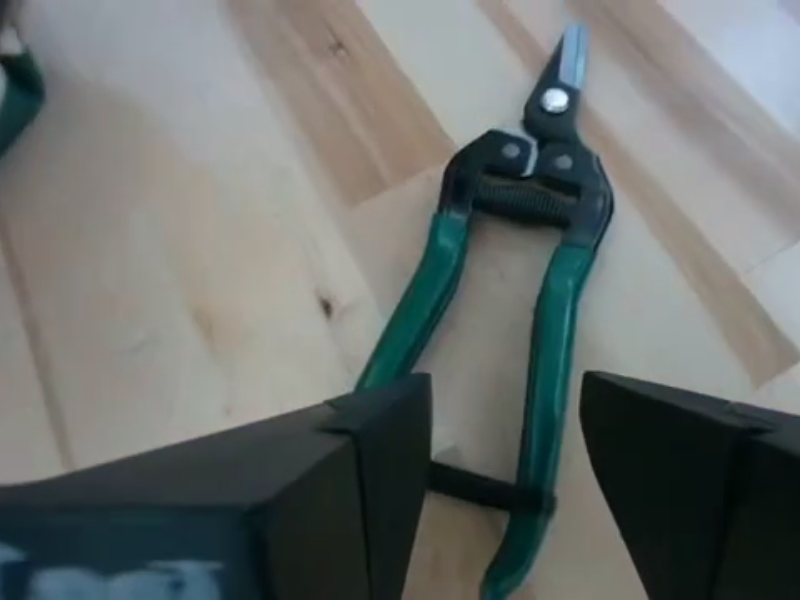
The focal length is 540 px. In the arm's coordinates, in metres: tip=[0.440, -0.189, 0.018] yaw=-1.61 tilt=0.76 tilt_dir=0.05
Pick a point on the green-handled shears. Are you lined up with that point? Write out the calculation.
Green-handled shears: at (552, 340)
Going straight down, the gripper lands at: (510, 425)
Offset right in the image ≈ 0.011 m
Offset up in the image ≈ 0.018 m
Image right, in the arm's axes = (cos(yaw), sin(yaw)) = (cos(-1.61), sin(-1.61)) = (-0.039, -0.999)
Image up, in the arm's axes = (-sin(yaw), cos(yaw)) = (0.999, -0.039)
Move = offset right · image right + offset up · image up = 0.011 · (-0.039, -0.999) + 0.018 · (0.999, -0.039) = (0.018, -0.012) m
Target = tip + move = (0.440, -0.189) + (0.018, -0.012) = (0.458, -0.201) m
Distance to move = √(0.018² + (-0.012)²) = 0.022 m
Lined up (within 0.02 m)? 0.022 ≥ 0.02, so no
